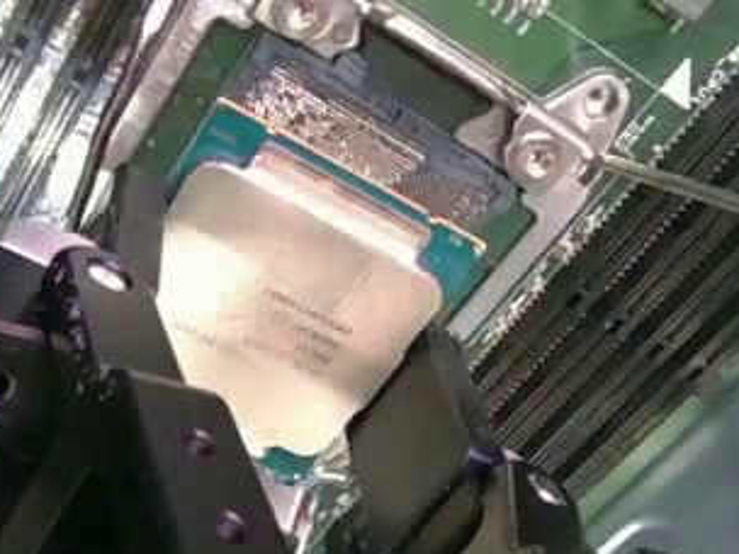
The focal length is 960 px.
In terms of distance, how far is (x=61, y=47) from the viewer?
0.15 m

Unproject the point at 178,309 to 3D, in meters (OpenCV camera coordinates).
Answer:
(-0.028, 0.005, 0.139)

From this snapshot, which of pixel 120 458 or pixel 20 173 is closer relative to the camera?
pixel 120 458

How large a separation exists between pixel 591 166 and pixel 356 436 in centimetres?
6.1

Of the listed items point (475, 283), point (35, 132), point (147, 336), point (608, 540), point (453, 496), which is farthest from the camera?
point (608, 540)

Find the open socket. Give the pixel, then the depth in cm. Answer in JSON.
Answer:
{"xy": [385, 132], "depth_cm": 16.3}

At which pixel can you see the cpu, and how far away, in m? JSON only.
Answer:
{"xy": [295, 314], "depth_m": 0.143}

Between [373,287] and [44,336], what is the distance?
5.3cm

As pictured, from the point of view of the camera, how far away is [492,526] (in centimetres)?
11.6

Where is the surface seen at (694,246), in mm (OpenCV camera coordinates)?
(57, -5, 183)

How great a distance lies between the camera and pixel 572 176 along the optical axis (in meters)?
0.17

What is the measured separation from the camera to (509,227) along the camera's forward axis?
0.18 m

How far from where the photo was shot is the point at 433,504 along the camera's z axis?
0.426ft

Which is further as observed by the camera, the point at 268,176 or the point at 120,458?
the point at 268,176

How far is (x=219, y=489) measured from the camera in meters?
0.08

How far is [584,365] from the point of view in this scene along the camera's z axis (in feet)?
0.63

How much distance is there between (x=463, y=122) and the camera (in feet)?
0.54

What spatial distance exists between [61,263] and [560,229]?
0.10 metres

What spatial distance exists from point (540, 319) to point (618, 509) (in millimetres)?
51
